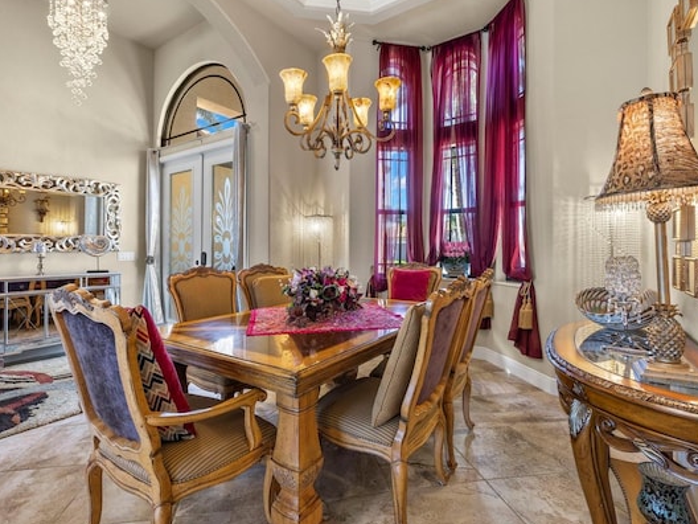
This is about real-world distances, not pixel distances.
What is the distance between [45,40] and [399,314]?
5097 millimetres

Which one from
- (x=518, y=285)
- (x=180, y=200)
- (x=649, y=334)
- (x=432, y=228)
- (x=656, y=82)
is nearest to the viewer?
(x=649, y=334)

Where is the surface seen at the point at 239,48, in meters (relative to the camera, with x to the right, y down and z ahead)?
(-1.19, -2.31, 3.89)

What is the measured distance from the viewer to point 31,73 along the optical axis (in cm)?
393

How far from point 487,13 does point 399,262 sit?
9.13ft

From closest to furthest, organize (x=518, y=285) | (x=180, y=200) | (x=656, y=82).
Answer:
(x=656, y=82) → (x=518, y=285) → (x=180, y=200)

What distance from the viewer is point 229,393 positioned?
2097mm

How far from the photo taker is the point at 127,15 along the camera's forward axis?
4.42 metres

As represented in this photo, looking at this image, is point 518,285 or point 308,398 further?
point 518,285

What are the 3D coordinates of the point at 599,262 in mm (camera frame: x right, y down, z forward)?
(1925, 7, 2868)

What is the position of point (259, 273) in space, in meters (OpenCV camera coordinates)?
(-0.80, 0.10, 3.16)

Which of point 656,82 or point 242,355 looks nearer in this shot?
point 242,355

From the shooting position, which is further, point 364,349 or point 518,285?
point 518,285

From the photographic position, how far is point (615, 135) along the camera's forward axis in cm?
278

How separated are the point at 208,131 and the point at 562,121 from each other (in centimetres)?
418

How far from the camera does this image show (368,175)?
440 cm

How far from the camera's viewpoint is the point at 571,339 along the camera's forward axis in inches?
55.3

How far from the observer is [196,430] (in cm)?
139

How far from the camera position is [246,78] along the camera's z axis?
168 inches

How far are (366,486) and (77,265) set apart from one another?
4373 millimetres

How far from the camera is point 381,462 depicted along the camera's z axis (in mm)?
2064

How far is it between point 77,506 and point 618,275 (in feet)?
8.37

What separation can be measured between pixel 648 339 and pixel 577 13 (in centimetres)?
296
